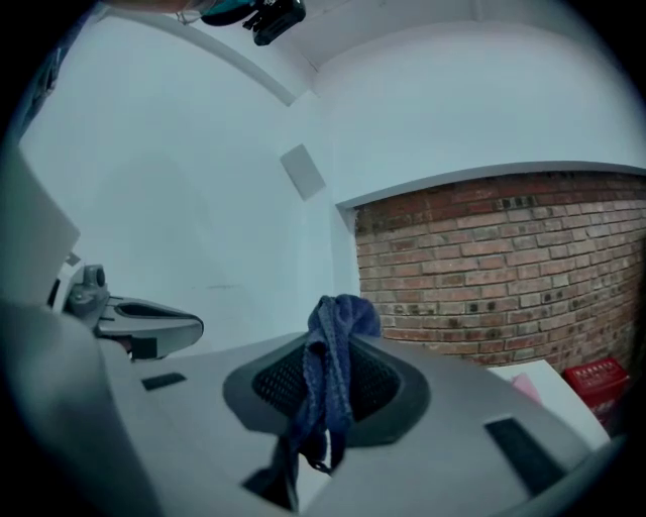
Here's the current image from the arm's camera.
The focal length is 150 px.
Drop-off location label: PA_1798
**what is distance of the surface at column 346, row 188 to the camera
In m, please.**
0.664

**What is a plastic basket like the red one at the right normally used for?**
Holding or carrying things

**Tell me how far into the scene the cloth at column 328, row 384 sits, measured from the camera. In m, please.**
0.081

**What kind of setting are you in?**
You are in a room with plain white walls and a section of exposed brick.

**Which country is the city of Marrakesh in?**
Marrakesh is in Morocco.

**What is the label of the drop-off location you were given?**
PA_1798

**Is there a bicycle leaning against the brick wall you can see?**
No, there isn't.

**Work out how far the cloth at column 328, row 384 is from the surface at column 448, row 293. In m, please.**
0.682

